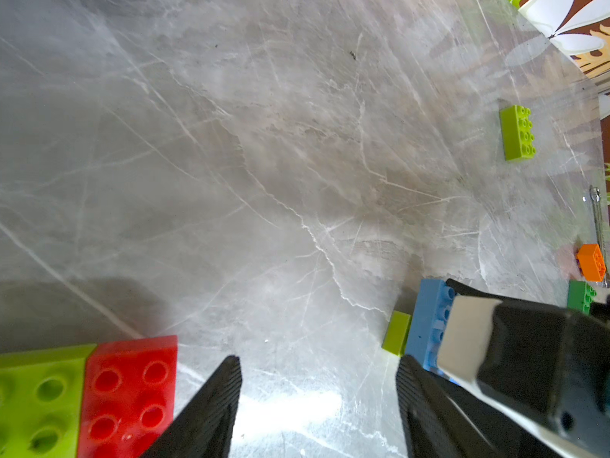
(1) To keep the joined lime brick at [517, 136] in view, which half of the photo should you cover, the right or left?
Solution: left
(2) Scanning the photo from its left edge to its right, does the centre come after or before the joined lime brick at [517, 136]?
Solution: before
